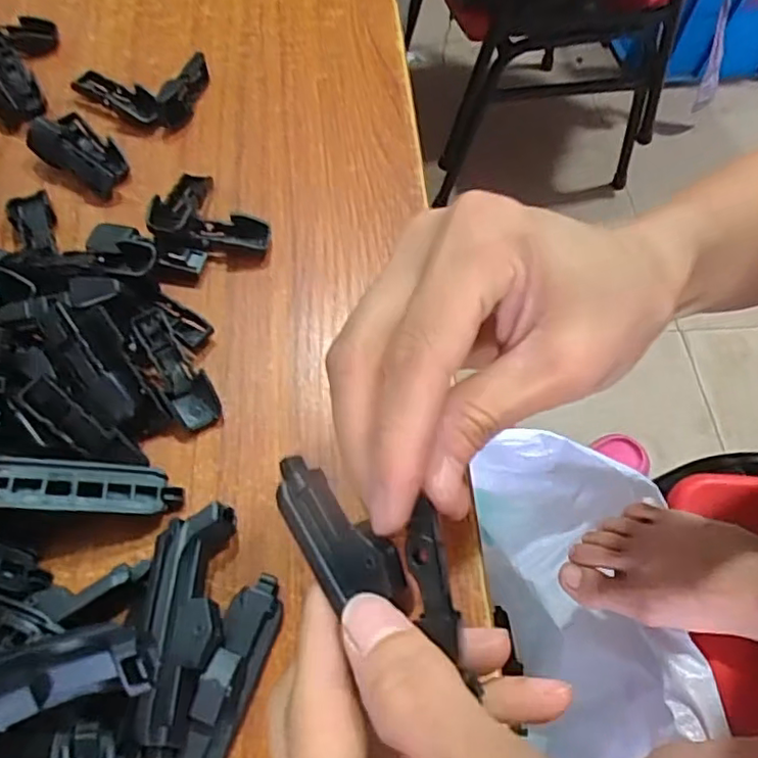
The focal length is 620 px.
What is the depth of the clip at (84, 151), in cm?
30.0
